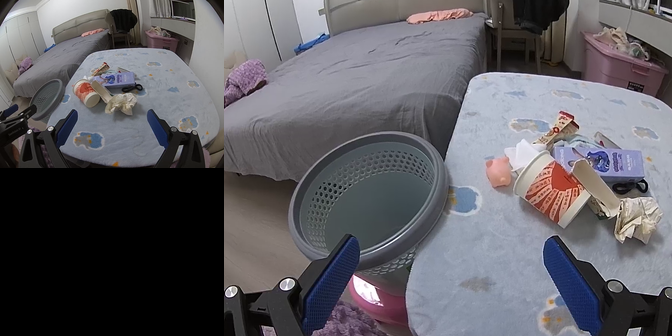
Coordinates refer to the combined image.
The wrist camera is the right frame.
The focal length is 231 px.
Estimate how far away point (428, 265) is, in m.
0.248
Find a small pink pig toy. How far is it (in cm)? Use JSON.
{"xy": [498, 173], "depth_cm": 31.3}
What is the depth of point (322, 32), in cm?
223.0
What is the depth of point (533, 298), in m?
0.207
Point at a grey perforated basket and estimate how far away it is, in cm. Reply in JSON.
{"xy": [369, 195], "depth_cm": 48.3}
